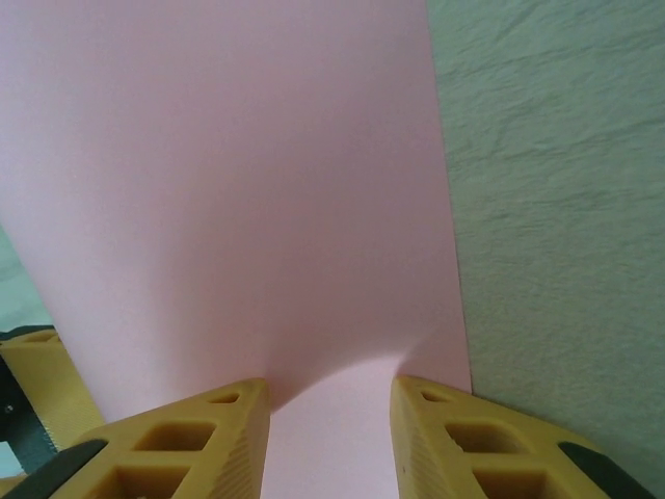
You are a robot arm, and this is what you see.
the depth at the spot at pixel 556,167? -> 5.6 centimeters
Distance of the spot at pixel 580,358 from the lens? -> 6.4 centimeters
What is the distance between the camera and the spot at pixel 157,441? -> 6.9 centimeters
Is the spot at pixel 447,112 at less than 4 centimeters from the camera? Return a boolean. -> False
The spot at pixel 204,34 — depth? -> 8.0 centimeters
